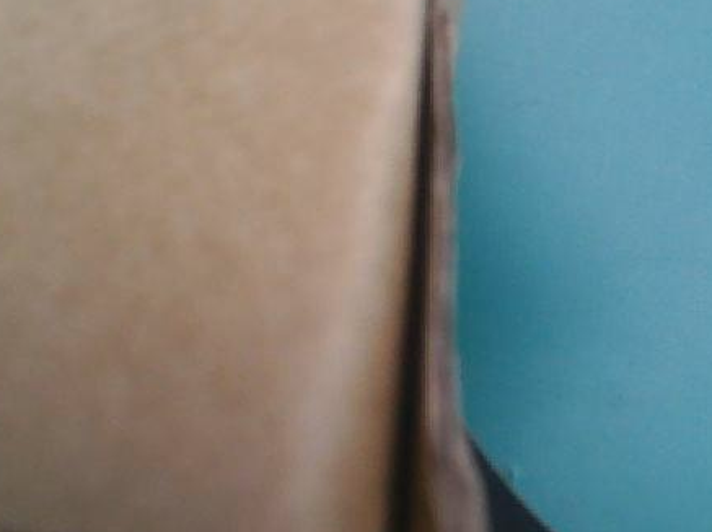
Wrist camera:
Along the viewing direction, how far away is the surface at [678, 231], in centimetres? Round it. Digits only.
22
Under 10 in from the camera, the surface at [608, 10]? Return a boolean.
True
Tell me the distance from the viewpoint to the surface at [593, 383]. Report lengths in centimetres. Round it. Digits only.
22
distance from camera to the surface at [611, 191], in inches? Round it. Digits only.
9
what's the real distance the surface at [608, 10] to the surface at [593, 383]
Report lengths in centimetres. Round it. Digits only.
10
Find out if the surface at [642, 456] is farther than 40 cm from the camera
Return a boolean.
False
